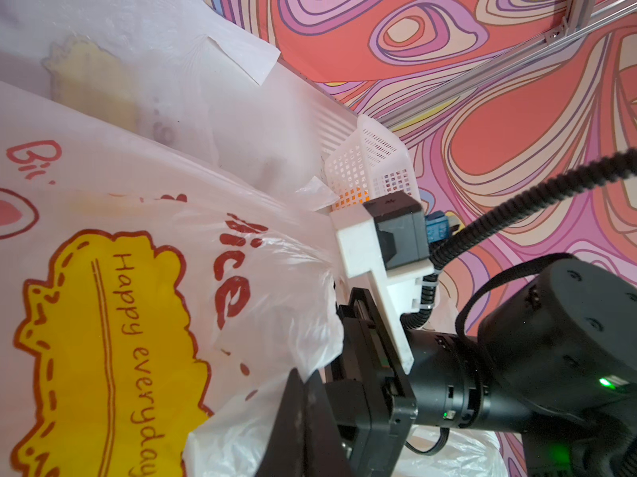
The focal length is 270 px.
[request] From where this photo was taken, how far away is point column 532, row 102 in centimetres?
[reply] About 64 cm
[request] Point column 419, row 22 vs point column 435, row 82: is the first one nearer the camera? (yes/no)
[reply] Yes
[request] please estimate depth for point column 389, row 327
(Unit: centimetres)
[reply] About 15 cm
